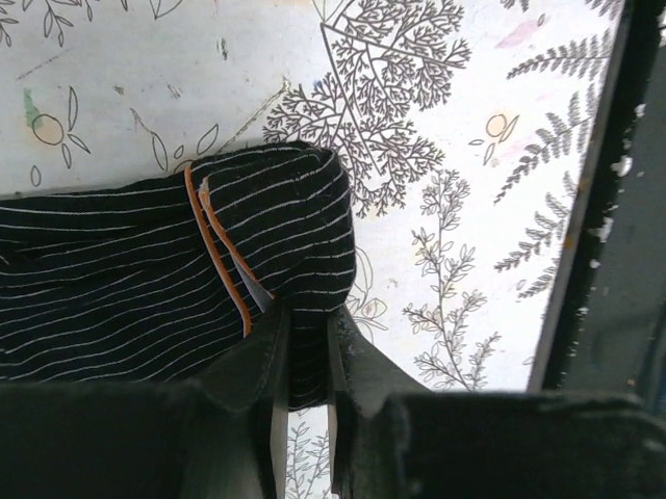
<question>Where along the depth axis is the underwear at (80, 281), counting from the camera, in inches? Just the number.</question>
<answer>5.6</answer>
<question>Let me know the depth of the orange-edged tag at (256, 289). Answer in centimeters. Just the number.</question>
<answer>13.3</answer>
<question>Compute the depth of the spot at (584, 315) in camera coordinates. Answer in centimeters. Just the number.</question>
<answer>20.1</answer>
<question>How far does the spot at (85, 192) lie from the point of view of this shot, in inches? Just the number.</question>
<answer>5.2</answer>
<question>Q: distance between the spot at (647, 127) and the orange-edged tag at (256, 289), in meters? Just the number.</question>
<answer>0.153</answer>
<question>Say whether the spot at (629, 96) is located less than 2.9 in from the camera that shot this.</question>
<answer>No.</answer>
